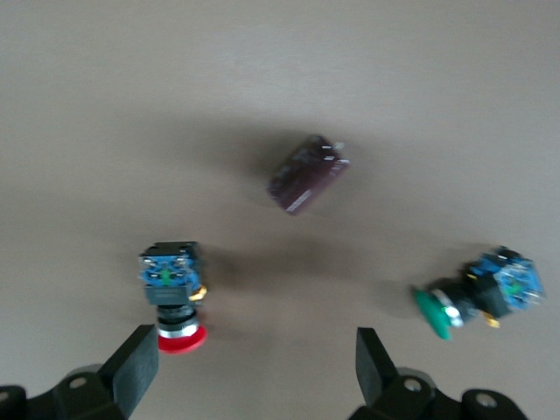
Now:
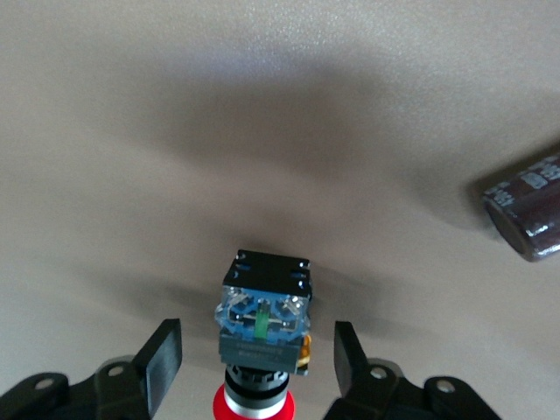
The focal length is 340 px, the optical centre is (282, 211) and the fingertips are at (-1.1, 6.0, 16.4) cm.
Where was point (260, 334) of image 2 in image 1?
[166, 282]
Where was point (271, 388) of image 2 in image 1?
[182, 316]
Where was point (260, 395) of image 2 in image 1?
[176, 322]
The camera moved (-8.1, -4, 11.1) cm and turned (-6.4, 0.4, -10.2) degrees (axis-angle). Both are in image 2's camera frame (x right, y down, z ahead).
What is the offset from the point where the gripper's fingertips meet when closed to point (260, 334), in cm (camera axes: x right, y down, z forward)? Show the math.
Match in image 1: (166, 282)
Lens distortion: small
With the camera's turn undone = (166, 282) rotated by (6.4, -0.4, 10.2) degrees = (158, 222)
Disparity in y = 222 − 334 = -112 px
Pixels from centre = 222 − 211 = 11 px
Depth = (focal length × move down − pixels from centre × move ahead) ÷ disparity = (340 × (-4) − 11 × 11.1) ÷ (-112) = (-1360 − 122.1) ÷ (-112) = -1482.1 ÷ (-112) = 13.2 cm
Right of the camera = (x − centre x) × depth ÷ focal length = (260 − 282) × 13.2 ÷ 340 = -0.9 cm
Down from the camera = (y − centre y) × depth ÷ focal length = (334 − 211) × 13.2 ÷ 340 = 4.8 cm
From the fingertips = (right, down, depth) − fingertips = (-0.9, 4.8, 13.2) − (-1.1, 6.0, 16.4) = (0.2, -1.2, -3.2) cm
If I closed now, would that point be between the fingertips? maybe
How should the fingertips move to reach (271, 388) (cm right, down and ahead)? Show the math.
Match in image 1: (182, 316)
Lens distortion: small
With the camera's turn undone = (182, 316) rotated by (6.4, -0.4, 10.2) degrees = (169, 257)
Disparity in y = 257 − 388 = -131 px
Pixels from centre = 257 − 211 = 46 px
Depth = (focal length × move down − pixels from centre × move ahead) ÷ disparity = (340 × (-4) − 46 × 11.1) ÷ (-131) = (-1360 − 510.6) ÷ (-131) = -1870.6 ÷ (-131) = 14.3 cm
Right of the camera = (x − centre x) × depth ÷ focal length = (271 − 282) × 14.3 ÷ 340 = -0.5 cm
Down from the camera = (y − centre y) × depth ÷ focal length = (388 − 211) × 14.3 ÷ 340 = 7.4 cm
From the fingertips = (right, down, depth) − fingertips = (-0.5, 7.4, 14.3) − (-1.1, 6.0, 16.4) = (0.6, 1.4, -2.1) cm
If I closed now, would that point be between the fingertips? maybe
